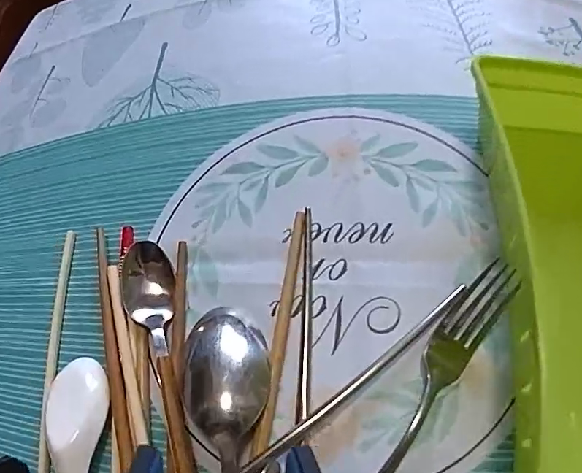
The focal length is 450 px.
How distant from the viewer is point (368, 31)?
28.2cm

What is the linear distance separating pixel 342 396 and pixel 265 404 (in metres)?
0.033

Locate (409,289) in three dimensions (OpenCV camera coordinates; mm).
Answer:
(54, 22, 196)

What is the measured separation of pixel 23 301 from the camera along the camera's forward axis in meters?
0.238

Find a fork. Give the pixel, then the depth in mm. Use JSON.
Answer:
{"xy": [448, 351], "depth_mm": 175}

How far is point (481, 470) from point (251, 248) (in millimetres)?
148

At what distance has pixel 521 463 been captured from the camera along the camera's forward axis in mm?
140

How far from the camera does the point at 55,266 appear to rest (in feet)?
0.798

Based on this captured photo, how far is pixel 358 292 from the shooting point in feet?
0.655

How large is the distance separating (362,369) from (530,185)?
128 millimetres

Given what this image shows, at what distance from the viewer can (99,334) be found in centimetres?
21.5

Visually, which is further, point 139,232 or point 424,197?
point 139,232

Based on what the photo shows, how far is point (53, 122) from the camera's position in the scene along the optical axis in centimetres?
31.0

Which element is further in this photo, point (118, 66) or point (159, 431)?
point (118, 66)

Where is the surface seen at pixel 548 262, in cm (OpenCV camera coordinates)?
(12.1, 0.5, 18.6)

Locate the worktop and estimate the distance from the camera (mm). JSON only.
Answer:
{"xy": [368, 59], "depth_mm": 268}

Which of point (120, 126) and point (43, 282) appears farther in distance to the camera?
point (120, 126)

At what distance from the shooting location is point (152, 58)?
0.314m

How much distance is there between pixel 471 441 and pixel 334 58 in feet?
0.759
